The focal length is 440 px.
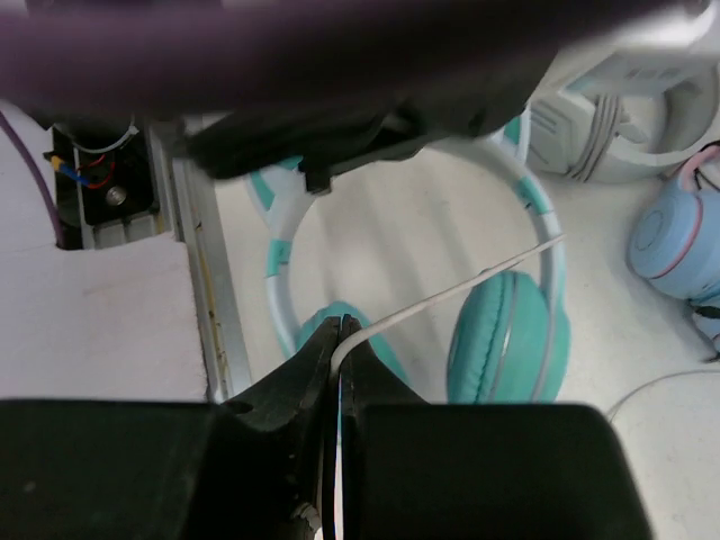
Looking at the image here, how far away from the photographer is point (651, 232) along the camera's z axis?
32.9 cm

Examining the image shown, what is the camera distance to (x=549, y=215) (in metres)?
0.23

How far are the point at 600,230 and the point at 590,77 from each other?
295mm

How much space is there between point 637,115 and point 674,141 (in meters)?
0.06

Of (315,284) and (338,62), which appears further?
(315,284)

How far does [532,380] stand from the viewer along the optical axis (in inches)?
8.70

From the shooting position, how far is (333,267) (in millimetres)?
390

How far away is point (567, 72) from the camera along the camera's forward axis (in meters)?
0.12

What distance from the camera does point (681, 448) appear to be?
0.33 m

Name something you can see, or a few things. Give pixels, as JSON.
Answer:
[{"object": "thin white cable", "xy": [473, 282]}]

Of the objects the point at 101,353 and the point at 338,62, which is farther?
the point at 101,353

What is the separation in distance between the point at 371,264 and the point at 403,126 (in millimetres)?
231

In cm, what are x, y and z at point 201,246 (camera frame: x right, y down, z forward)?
(-15.0, -2.8, 41.5)

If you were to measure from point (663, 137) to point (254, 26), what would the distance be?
43.4 centimetres

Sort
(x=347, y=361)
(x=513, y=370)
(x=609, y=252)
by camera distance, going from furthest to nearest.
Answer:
(x=609, y=252), (x=513, y=370), (x=347, y=361)

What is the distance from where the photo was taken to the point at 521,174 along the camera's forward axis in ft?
0.78

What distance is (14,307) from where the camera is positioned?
15.79 inches

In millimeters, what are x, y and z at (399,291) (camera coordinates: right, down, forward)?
(34, 13, 380)
